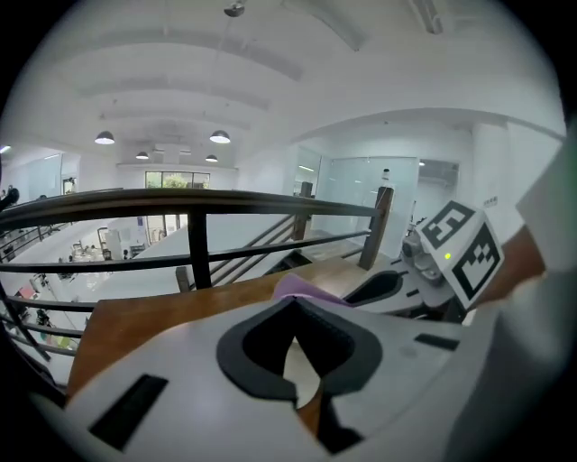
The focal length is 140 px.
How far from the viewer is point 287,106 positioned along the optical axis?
2470 millimetres

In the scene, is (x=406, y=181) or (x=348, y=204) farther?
(x=406, y=181)

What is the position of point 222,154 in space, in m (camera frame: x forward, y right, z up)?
(4.639, -2.672, 2.990)

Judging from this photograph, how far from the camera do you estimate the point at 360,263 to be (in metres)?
1.375

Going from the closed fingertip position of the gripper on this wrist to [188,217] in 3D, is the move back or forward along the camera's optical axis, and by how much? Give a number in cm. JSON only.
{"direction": "forward", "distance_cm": 25.4}

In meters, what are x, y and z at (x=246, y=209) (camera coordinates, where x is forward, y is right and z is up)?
(0.459, -0.151, 0.072)

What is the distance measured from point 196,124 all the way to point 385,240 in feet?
21.080

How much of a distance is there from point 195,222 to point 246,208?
175 millimetres

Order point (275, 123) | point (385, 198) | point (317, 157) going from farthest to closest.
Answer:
1. point (317, 157)
2. point (275, 123)
3. point (385, 198)

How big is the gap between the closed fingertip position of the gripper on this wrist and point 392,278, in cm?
13.5

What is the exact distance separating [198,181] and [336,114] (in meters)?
5.370

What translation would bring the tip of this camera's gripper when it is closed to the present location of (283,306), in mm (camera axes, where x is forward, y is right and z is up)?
(-24, -12, 1)

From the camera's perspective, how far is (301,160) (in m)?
3.544

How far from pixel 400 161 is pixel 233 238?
3.835 metres

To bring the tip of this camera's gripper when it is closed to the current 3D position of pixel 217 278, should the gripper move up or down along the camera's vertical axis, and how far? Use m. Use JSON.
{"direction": "down", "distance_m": 0.617}

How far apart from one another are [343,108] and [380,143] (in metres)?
1.857

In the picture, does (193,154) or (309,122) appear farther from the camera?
(193,154)

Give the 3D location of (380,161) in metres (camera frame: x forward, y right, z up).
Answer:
(2.836, 2.264, 1.746)

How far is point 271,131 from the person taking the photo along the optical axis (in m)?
3.046

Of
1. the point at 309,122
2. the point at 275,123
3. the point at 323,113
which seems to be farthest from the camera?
the point at 275,123

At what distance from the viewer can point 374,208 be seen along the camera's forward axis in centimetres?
113.7

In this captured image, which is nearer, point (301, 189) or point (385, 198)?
point (385, 198)

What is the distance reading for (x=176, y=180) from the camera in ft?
13.844

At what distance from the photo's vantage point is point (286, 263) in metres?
2.309

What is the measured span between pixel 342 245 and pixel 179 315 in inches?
135.43

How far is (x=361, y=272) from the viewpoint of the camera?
583 millimetres

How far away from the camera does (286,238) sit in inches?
97.95
